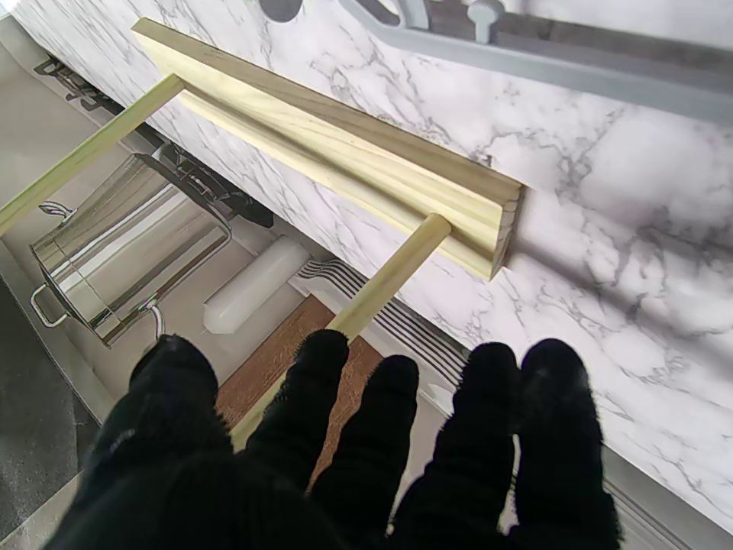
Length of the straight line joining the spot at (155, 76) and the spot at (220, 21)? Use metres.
Approximately 0.225 m.
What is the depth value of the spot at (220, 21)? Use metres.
Roughly 0.258 m.
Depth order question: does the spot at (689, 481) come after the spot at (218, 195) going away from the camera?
No
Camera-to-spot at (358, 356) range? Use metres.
That's 0.485 m.
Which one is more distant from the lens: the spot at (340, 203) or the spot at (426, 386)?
My answer is the spot at (426, 386).
